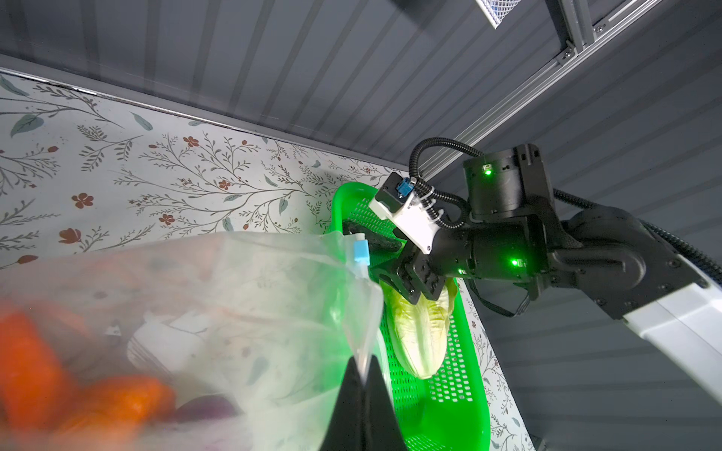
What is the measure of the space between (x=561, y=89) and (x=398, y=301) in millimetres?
600

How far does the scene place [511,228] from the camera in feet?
0.808

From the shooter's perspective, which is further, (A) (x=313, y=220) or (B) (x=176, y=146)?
(A) (x=313, y=220)

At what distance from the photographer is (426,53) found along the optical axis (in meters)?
0.468

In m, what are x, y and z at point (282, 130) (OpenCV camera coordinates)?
(-0.165, -0.186, 0.531)

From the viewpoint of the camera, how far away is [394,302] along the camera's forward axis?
40.8 centimetres

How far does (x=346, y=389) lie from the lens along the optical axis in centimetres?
7.5

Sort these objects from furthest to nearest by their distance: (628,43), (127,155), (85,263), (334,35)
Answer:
(628,43) → (334,35) → (127,155) → (85,263)

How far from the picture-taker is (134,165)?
12.47 inches

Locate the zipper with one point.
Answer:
(362,253)

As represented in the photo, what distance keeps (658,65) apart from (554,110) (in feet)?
0.525

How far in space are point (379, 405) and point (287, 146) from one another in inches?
19.23

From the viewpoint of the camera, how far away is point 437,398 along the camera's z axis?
0.426m

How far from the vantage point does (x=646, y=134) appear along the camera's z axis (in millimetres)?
486

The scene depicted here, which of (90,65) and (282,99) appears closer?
(90,65)

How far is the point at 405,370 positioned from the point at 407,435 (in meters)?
0.083

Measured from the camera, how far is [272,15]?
1.139 ft

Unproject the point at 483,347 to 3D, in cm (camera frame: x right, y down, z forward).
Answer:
(29.5, 27.5, 61.2)
